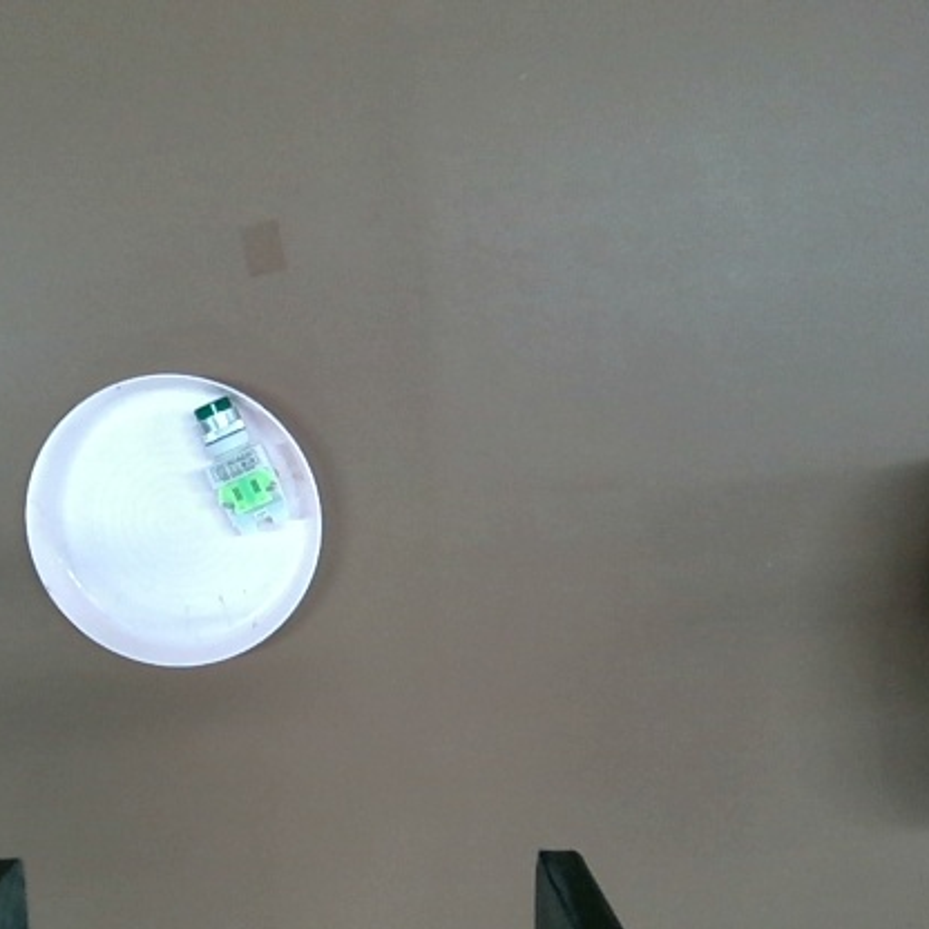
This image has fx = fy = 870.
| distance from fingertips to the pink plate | 41.9 centimetres. |
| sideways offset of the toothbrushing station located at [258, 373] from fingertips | Not in frame. |
